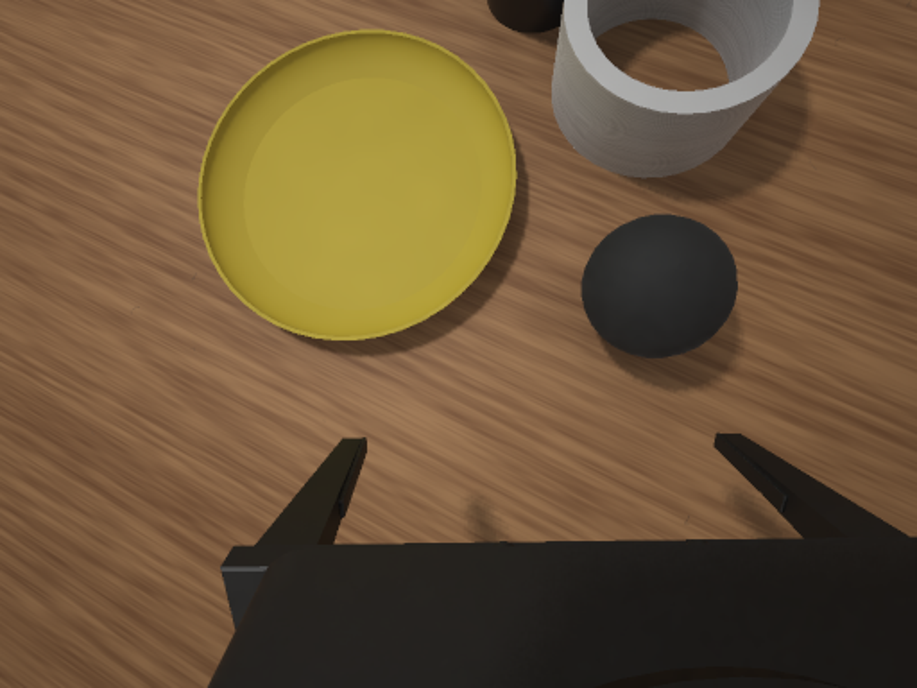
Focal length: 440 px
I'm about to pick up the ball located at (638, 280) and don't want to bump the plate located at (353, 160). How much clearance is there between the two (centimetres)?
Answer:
Approximately 4.0 cm.
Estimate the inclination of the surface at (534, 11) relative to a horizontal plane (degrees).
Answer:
Approximately 87°.
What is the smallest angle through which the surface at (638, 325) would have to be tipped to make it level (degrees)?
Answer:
Approximately 52°.
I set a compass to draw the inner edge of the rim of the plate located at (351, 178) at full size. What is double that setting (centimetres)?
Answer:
Approximately 15.4 cm.
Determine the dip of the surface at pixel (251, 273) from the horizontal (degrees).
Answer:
Approximately 27°.
